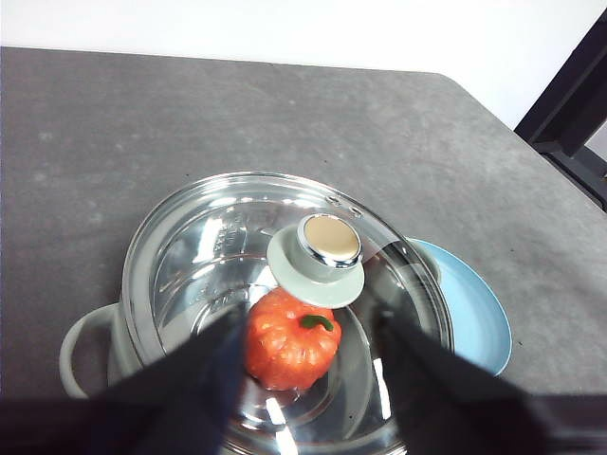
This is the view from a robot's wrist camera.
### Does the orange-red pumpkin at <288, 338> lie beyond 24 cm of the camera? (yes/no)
yes

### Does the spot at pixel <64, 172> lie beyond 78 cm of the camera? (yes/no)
no

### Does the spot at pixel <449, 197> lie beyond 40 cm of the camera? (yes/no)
yes

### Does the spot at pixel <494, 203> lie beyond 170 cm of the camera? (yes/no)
no

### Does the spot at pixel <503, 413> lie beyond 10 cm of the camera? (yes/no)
no

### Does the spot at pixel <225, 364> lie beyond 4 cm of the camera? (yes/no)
yes

